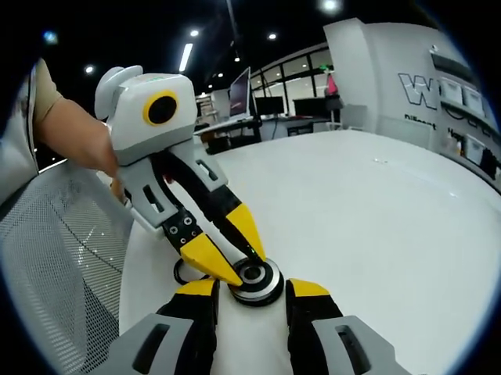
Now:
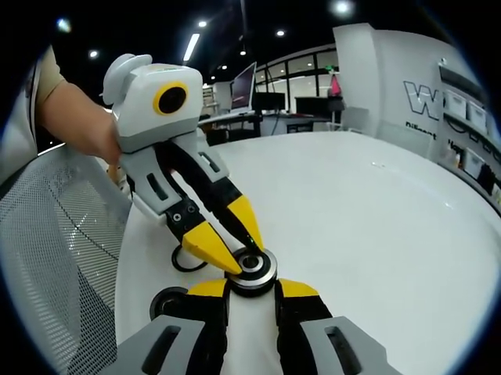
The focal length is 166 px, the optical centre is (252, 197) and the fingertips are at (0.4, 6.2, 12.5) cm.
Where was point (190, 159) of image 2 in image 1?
[188, 169]
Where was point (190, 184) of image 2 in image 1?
[190, 194]
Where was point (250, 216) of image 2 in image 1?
[250, 224]
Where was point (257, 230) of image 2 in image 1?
[258, 238]
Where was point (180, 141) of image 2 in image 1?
[177, 151]
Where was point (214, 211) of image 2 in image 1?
[214, 221]
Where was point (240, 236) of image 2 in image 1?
[241, 246]
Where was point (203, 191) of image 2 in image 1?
[202, 200]
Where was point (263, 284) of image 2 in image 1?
[266, 295]
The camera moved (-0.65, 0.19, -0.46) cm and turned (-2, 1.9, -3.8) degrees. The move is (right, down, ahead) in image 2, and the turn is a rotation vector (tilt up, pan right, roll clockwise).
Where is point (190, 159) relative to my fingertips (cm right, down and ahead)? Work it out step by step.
Same point in image 1: (188, 169)
Lens distortion: small
With the camera's turn undone = (188, 169) rotated by (2, -1.9, 3.8) degrees = (183, 158)
Parallax in x = 183 - 190 = -7 px, too small to triangulate
Estimated depth ≈ 13.4 cm
Right of the camera ≈ -5.4 cm
Down from the camera ≈ -3.3 cm
From the fingertips = (right, down, depth) - fingertips = (-5.4, -3.3, 13.4) - (0.4, 6.2, 12.5) = (-5.8, -9.5, 0.9) cm
If I closed now, would that point be between the fingertips? no
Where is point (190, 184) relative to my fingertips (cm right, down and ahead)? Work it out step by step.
Same point in image 1: (190, 194)
Lens distortion: small
With the camera's turn undone = (190, 194) rotated by (2, -1.9, 3.8) degrees = (184, 184)
Parallax in x = 184 - 190 = -6 px, too small to triangulate
Estimated depth ≈ 15.0 cm
Right of the camera ≈ -5.9 cm
Down from the camera ≈ -1.2 cm
From the fingertips = (right, down, depth) - fingertips = (-5.9, -1.2, 15.0) - (0.4, 6.2, 12.5) = (-6.3, -7.4, 2.5) cm
If I closed now, would that point be between the fingertips? no
